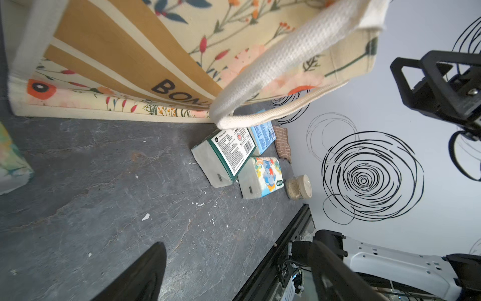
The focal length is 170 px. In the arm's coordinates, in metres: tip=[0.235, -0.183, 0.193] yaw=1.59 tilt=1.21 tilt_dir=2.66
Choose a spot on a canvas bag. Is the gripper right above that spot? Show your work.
Canvas bag: pixel (131, 60)
Spot straight below the gripper: (114, 248)
Gap right in the picture ≈ -0.071 m, after correcting for the viewing angle (in raw pixels, the point is right of the landing spot)
Gap up in the picture ≈ 0.124 m
Picture right, in the arm's axes = (cos(yaw), sin(yaw)) = (cos(1.59), sin(1.59)) = (-0.019, 1.000)
Picture up, in the arm's axes = (-sin(yaw), cos(yaw)) = (-1.000, -0.019)
Move = gap right × picture right + gap up × picture up = -0.071 × (-0.019, 1.000) + 0.124 × (-1.000, -0.019) = (-0.123, -0.073) m
Target = tip + move = (0.235, -0.183) + (-0.123, -0.073) = (0.112, -0.256) m
Length of the move = √((-0.123)² + (-0.073)²) = 0.143 m
Lined up (within 0.02 m)? 0.143 ≥ 0.02, so no
